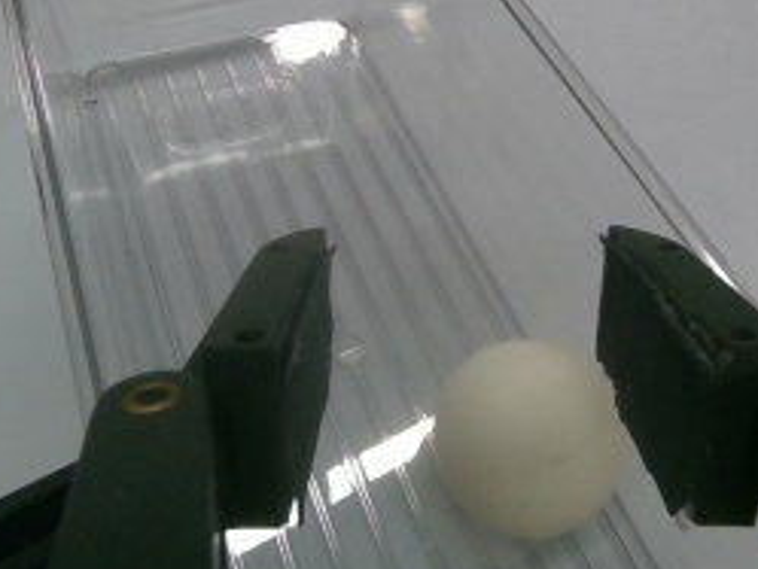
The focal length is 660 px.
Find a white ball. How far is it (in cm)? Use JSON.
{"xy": [528, 433], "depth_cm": 11.2}
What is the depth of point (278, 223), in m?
0.19
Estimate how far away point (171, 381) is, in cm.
7.4
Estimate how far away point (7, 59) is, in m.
0.21
